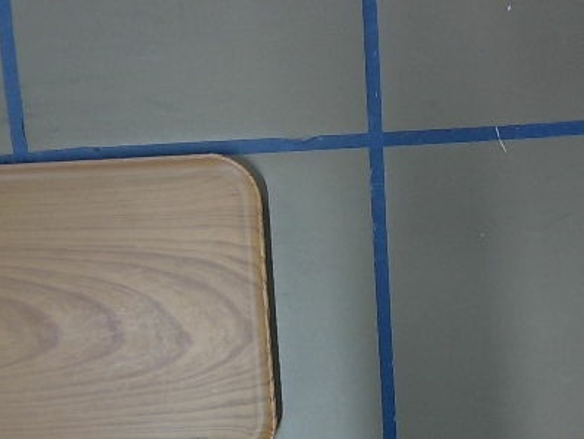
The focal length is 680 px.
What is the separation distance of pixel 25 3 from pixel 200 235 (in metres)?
0.192

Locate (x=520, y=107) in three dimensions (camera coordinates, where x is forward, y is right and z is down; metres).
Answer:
(0.471, 0.160, -0.078)

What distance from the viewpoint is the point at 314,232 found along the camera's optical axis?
48.4cm

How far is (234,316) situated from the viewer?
488 mm

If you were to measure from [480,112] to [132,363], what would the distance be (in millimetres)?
304

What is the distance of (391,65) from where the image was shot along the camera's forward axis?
0.474 m

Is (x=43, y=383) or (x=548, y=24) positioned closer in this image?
(x=548, y=24)

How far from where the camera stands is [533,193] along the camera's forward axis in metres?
0.474

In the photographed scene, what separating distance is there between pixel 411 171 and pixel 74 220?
0.238 metres

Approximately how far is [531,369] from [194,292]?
0.252 m

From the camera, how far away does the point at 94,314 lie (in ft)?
1.615

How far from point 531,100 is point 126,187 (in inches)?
11.36

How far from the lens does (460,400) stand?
487 millimetres

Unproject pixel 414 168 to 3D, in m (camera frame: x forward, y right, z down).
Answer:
(0.478, 0.086, -0.036)

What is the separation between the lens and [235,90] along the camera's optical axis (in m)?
0.480

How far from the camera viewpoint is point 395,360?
0.487m

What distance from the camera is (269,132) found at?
0.480m

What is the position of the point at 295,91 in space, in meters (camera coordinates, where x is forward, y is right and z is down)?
(0.478, 0.003, -0.088)

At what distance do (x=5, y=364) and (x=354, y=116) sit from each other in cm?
30.3
